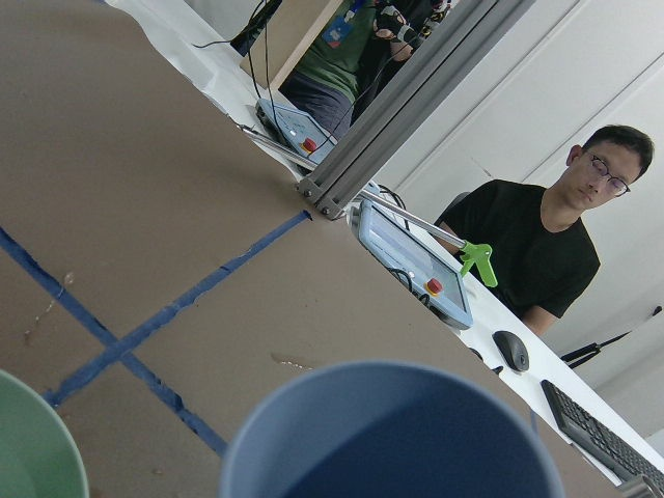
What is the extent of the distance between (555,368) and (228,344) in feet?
3.728

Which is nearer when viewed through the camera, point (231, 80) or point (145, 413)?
point (145, 413)

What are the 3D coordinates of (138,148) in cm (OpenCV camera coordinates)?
(-18.1, -9.1, 44.5)

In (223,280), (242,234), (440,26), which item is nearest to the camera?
(223,280)

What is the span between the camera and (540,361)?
119.4cm

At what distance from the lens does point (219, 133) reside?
0.591 metres

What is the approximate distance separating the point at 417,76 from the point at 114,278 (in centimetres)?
38.7

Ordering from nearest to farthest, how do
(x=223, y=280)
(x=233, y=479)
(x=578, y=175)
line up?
(x=233, y=479)
(x=223, y=280)
(x=578, y=175)

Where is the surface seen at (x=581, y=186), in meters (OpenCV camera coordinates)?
(0.706, -0.174, 1.364)

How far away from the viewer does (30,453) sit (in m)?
0.187

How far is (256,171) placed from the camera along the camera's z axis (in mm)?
584

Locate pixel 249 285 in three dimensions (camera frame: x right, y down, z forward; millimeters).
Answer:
(-72, 33, 412)

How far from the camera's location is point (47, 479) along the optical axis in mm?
183

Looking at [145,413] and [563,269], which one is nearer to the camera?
[145,413]

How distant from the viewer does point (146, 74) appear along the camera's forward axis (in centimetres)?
56.9

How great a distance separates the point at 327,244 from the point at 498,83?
2030 mm

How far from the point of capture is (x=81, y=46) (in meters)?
0.509

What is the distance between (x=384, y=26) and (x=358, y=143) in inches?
41.37

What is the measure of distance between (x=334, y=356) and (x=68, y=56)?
15.47 inches

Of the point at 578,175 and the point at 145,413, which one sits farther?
the point at 578,175

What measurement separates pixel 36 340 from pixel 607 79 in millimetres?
2518

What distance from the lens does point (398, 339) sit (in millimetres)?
531

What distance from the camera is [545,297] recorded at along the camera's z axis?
4.820 ft
